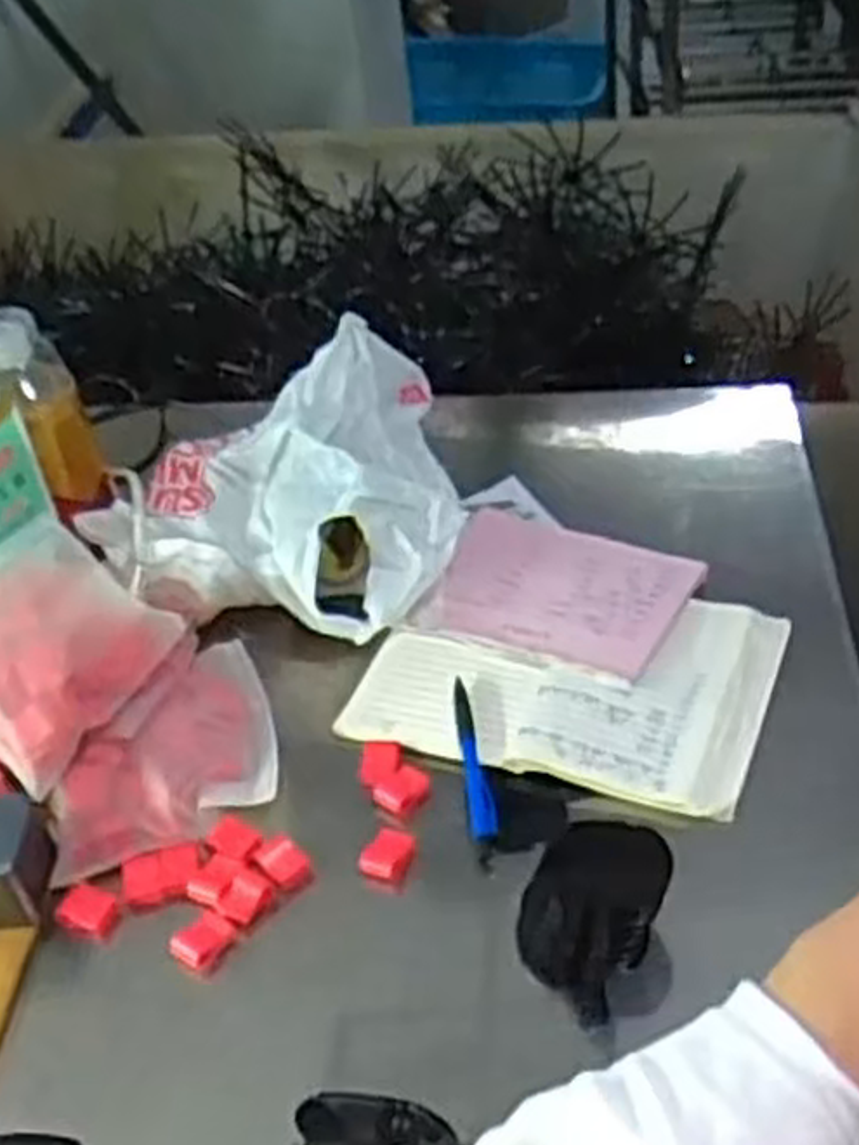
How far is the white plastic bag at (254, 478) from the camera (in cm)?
84.0
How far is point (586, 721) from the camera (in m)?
0.79
